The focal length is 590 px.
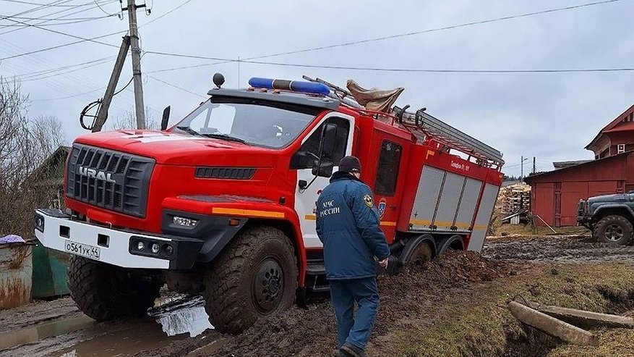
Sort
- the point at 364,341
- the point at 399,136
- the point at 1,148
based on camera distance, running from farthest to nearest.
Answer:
the point at 1,148 → the point at 399,136 → the point at 364,341

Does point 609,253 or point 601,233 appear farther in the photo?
point 601,233

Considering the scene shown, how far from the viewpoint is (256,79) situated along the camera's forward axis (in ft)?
24.9

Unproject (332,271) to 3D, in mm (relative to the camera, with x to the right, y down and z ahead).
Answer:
(116, 705, 4461)

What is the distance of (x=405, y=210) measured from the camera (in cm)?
798

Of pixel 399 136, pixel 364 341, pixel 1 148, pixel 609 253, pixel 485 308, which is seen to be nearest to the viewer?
pixel 364 341

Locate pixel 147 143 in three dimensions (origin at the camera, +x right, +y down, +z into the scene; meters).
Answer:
(-1.56, -0.32, 5.39)

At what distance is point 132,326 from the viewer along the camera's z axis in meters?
6.38

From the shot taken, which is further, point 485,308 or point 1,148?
point 1,148

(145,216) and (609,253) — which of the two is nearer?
(145,216)

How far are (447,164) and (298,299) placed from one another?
331 cm

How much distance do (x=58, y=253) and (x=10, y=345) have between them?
8.19 feet

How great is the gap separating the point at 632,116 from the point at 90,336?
32012 millimetres

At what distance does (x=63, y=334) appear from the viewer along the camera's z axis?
6152 mm

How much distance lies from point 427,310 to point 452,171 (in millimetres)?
3244

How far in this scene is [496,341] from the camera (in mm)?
5738

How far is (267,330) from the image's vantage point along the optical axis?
5180mm

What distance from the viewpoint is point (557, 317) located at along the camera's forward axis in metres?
6.25

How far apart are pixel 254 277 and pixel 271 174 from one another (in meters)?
1.08

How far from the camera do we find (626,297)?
27.1 feet

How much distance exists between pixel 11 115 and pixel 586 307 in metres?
11.2

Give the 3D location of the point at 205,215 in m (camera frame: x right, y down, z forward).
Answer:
(-0.96, 0.32, 5.06)

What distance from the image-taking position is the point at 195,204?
5074mm
